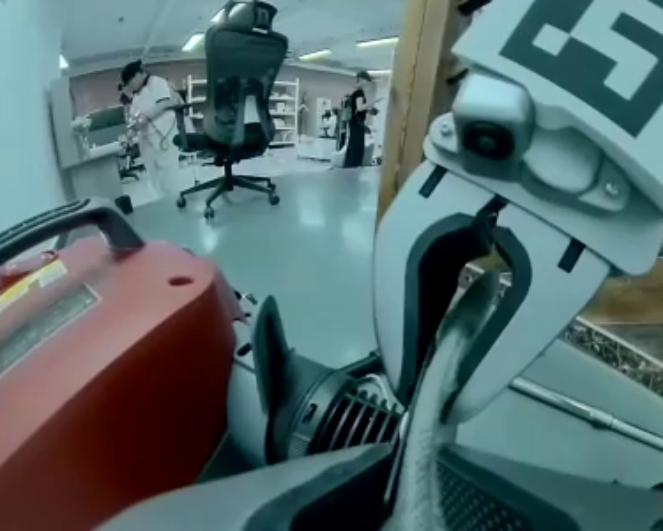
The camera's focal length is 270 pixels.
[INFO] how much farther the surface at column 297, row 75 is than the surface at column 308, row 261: 4.269 m
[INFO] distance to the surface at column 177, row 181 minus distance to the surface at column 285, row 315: 1.418 m
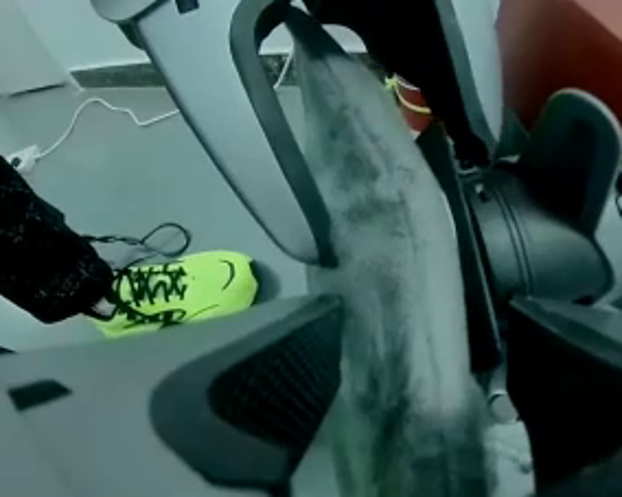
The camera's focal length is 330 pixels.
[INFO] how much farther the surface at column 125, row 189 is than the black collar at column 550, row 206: 0.706 m
